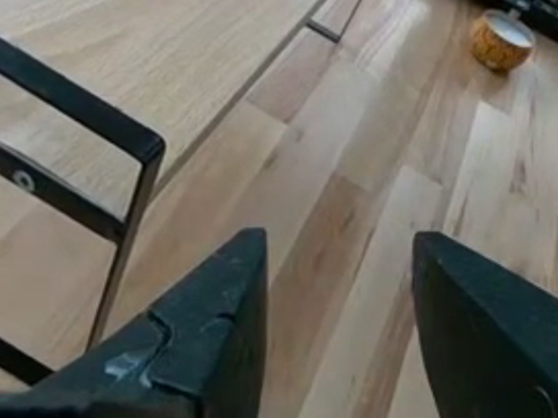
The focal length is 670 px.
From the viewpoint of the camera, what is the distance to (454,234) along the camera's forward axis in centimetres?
48.5

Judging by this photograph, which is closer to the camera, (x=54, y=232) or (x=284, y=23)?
(x=284, y=23)

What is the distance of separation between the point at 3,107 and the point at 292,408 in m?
0.217

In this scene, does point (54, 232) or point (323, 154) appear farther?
point (323, 154)

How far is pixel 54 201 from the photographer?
0.688 feet

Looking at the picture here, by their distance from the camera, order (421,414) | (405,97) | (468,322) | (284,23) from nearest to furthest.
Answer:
(468,322) → (284,23) → (421,414) → (405,97)

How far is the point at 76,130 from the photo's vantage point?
0.718ft

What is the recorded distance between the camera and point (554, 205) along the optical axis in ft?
1.816

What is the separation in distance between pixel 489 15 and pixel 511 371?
66.0 cm

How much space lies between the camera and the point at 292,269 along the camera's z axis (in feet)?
1.350

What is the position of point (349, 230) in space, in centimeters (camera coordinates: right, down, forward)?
(4.8, 1.4, 45.0)

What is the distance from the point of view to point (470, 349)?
3.27 inches

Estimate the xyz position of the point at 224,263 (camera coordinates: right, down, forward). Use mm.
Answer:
(-7, 7, 91)

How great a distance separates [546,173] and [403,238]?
197 millimetres

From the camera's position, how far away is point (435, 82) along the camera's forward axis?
0.612 meters

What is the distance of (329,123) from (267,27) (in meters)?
0.222

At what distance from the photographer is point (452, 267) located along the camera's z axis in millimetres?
90

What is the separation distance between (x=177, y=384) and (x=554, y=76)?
732mm

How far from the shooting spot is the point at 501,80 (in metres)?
0.660

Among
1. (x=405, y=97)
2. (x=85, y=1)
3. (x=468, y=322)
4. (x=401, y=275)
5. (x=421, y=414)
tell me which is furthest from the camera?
(x=405, y=97)

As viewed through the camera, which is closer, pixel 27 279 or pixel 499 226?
pixel 27 279

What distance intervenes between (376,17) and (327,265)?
328mm

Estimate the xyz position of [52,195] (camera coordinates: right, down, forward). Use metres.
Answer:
(-0.071, -0.004, 0.209)
